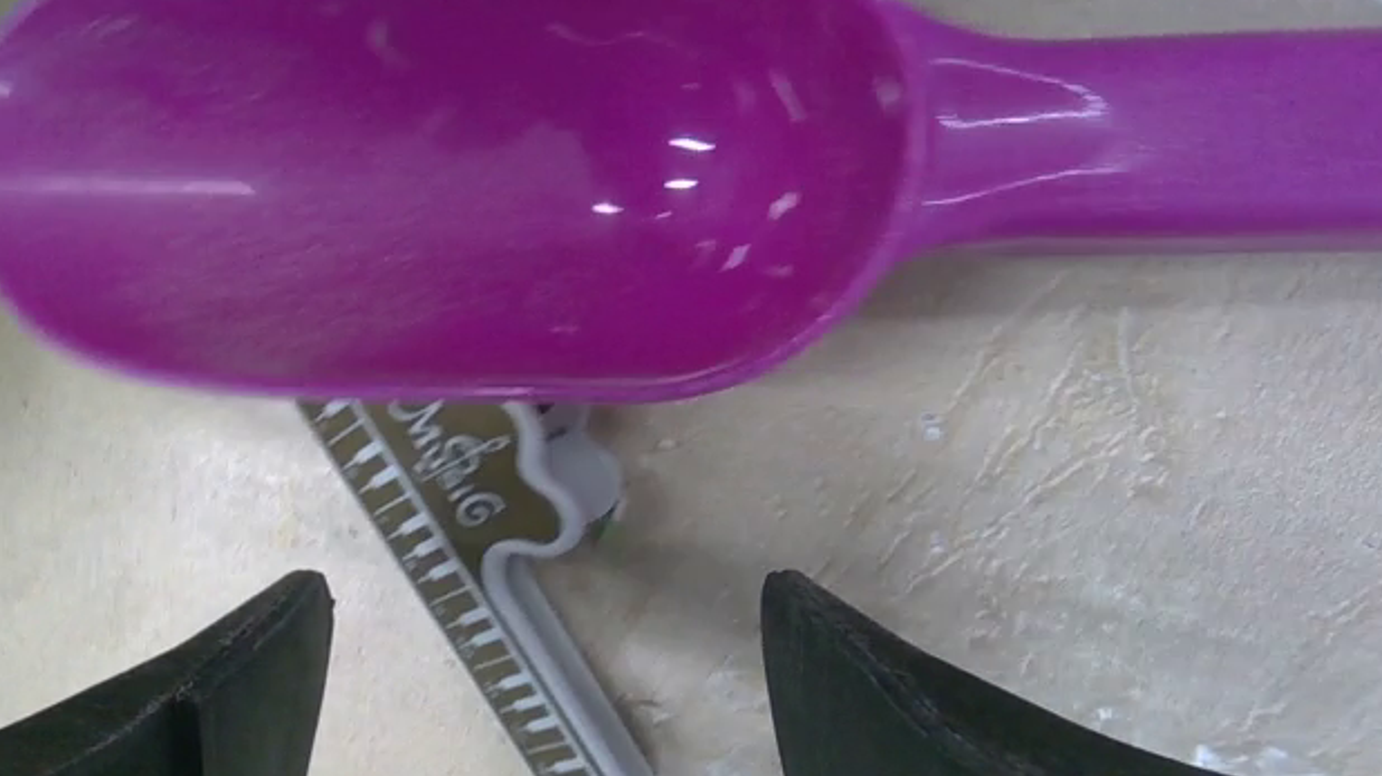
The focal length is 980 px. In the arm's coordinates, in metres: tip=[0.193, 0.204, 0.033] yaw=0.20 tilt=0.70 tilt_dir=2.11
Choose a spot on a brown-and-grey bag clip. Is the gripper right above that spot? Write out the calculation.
Brown-and-grey bag clip: pixel (506, 589)
Where the gripper would land: (573, 556)
Gap right in the image ≈ -0.013 m
Gap up in the image ≈ -0.009 m
Image right, in the arm's axes = (cos(yaw), sin(yaw)) = (cos(0.20), sin(0.20)) = (0.980, 0.199)
Image up, in the arm's axes = (-sin(yaw), cos(yaw)) = (-0.199, 0.980)
Move = gap right × image right + gap up × image up = -0.013 × (0.980, 0.199) + (-0.009) × (-0.199, 0.980) = (-0.011, -0.011) m
Target = tip + move = (0.193, 0.204) + (-0.011, -0.011) = (0.182, 0.193) m
Distance to move = √((-0.011)² + (-0.011)²) = 0.016 m
Lined up (within 0.02 m)? 0.016 < 0.02, so yes
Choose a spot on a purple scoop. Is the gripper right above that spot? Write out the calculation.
Purple scoop: pixel (439, 164)
Where the gripper would land: (573, 556)
Gap right in the image ≈ -0.010 m
Gap up in the image ≈ 0.061 m
Image right, in the arm's axes = (cos(yaw), sin(yaw)) = (cos(0.20), sin(0.20)) = (0.980, 0.199)
Image up, in the arm's axes = (-sin(yaw), cos(yaw)) = (-0.199, 0.980)
Move = gap right × image right + gap up × image up = -0.010 × (0.980, 0.199) + 0.061 × (-0.199, 0.980) = (-0.022, 0.058) m
Target = tip + move = (0.193, 0.204) + (-0.022, 0.058) = (0.171, 0.262) m
Distance to move = √((-0.022)² + 0.058²) = 0.062 m
Lined up (within 0.02 m)? 0.062 ≥ 0.02, so no
